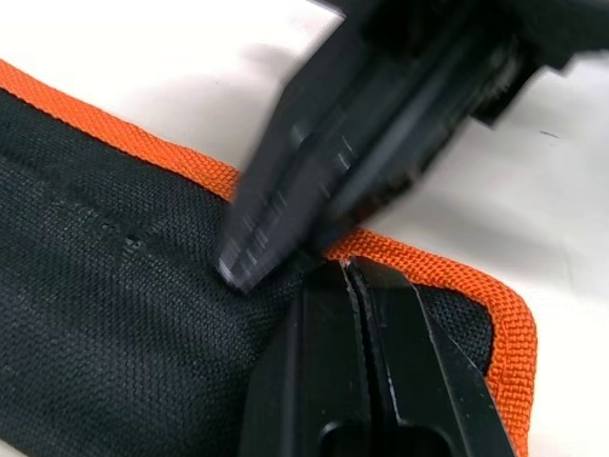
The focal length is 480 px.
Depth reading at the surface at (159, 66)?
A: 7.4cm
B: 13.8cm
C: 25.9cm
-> B
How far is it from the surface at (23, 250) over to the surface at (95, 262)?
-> 1.4cm.
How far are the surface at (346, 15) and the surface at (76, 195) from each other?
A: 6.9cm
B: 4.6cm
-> A
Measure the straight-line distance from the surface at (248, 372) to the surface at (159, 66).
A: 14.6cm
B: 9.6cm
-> B
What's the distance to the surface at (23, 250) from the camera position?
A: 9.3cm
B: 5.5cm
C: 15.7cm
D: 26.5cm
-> A
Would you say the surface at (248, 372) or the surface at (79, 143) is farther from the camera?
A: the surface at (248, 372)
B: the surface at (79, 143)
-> B
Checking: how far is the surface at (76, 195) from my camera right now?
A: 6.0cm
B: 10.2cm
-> B
